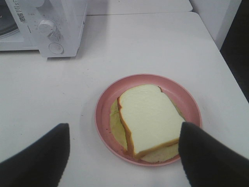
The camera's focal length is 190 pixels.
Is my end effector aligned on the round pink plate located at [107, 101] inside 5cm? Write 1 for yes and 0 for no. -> 0
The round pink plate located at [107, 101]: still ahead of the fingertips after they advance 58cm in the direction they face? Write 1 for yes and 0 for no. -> 0
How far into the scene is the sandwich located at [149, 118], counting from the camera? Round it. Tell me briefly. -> That's 35cm.
